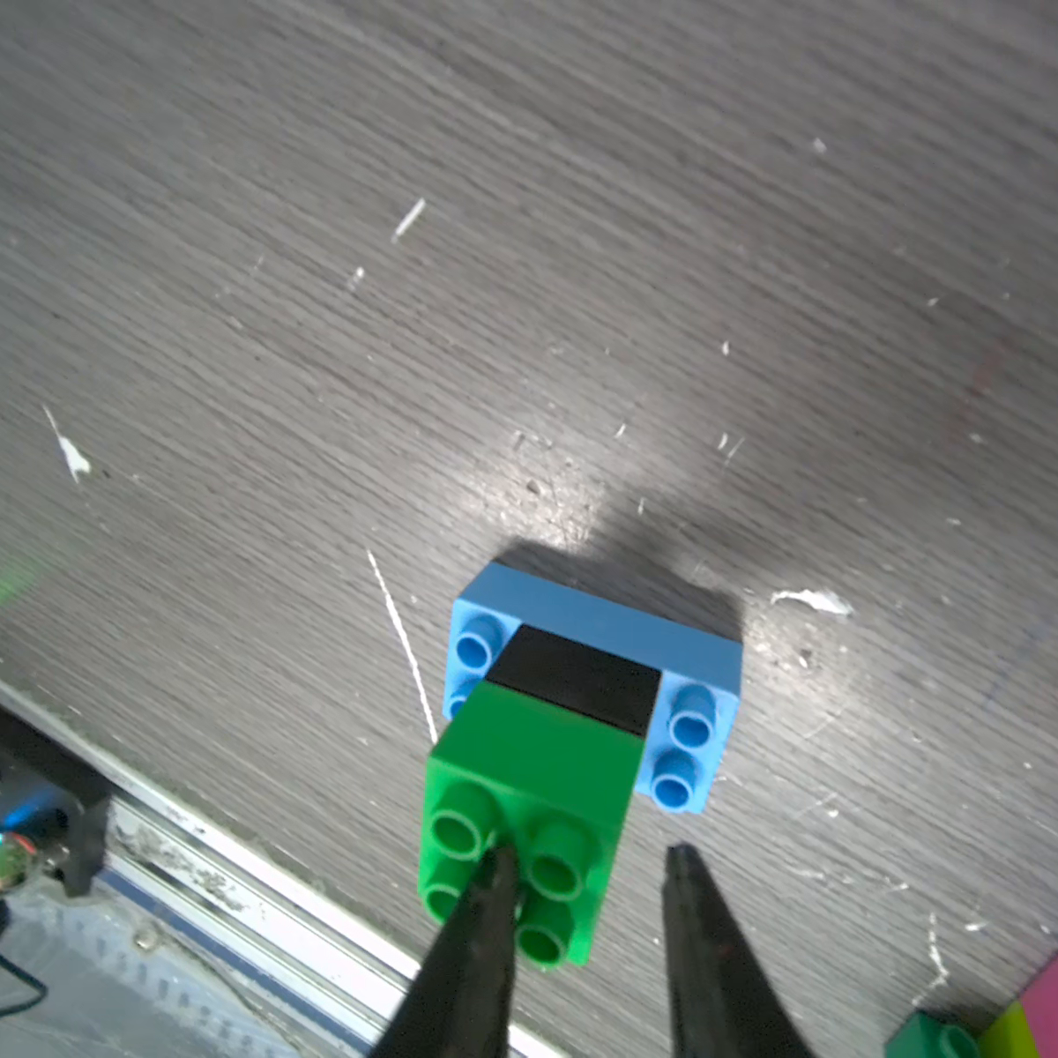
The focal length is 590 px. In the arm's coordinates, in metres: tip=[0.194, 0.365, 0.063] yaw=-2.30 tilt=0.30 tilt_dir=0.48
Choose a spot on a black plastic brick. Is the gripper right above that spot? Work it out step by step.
Black plastic brick: at (577, 683)
Spot straight below the gripper: (607, 871)
Gap right in the picture ~ -0.013 m
Gap up in the picture ~ 0.017 m
Picture right, in the arm's axes = (cos(yaw), sin(yaw)) = (cos(-2.30), sin(-2.30)) = (-0.666, -0.746)
Picture up, in the arm's axes = (-sin(yaw), cos(yaw)) = (0.746, -0.666)
Move = gap right * picture right + gap up * picture up = -0.013 * (-0.666, -0.746) + 0.017 * (0.746, -0.666) = (0.021, -0.002) m
Target = tip + move = (0.194, 0.365) + (0.021, -0.002) = (0.215, 0.363) m
Distance to move = sqrt(0.021**2 + (-0.002)**2) = 0.021 m
Lined up (within 0.02 m)? 0.021 >= 0.02, so no
